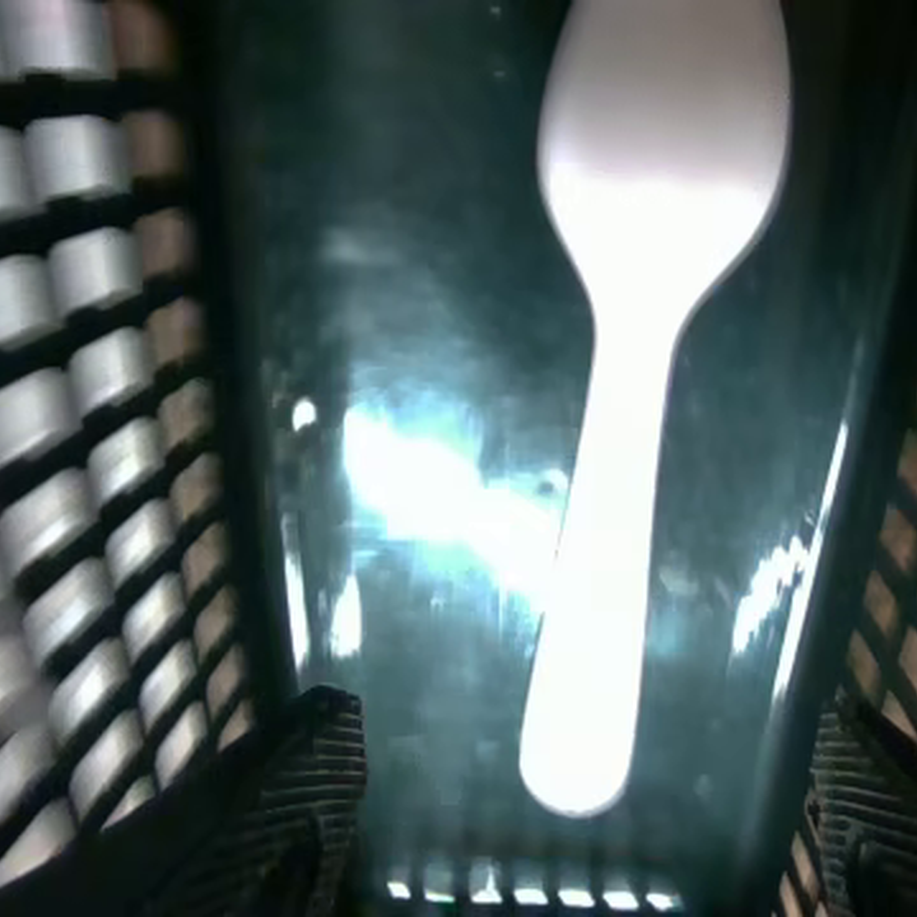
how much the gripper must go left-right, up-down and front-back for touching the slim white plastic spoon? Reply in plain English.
1.1 centimeters to the right, 7.0 centimeters up and 5.0 centimeters forward to reach the slim white plastic spoon.
